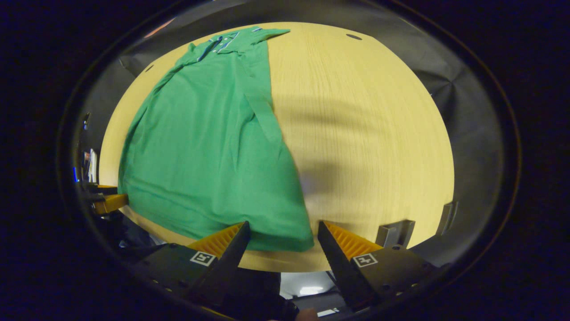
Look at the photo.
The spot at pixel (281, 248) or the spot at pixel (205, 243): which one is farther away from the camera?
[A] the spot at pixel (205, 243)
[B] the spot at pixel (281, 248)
[B] the spot at pixel (281, 248)
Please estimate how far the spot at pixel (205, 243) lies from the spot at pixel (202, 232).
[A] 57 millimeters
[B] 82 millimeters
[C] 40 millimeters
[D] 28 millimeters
[A] 57 millimeters
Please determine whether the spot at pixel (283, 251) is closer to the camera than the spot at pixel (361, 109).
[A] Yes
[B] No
[A] Yes
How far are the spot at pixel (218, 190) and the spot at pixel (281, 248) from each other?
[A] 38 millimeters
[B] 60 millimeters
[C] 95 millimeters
[C] 95 millimeters
